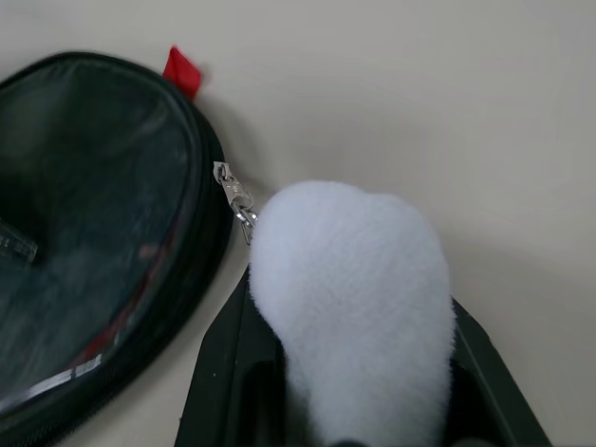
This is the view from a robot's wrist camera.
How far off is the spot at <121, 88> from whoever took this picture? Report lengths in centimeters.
17.8 cm.
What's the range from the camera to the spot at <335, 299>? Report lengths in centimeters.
6.1 cm.
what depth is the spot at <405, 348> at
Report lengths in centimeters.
5.9 cm.
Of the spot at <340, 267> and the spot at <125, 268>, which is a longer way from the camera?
The spot at <125, 268>.
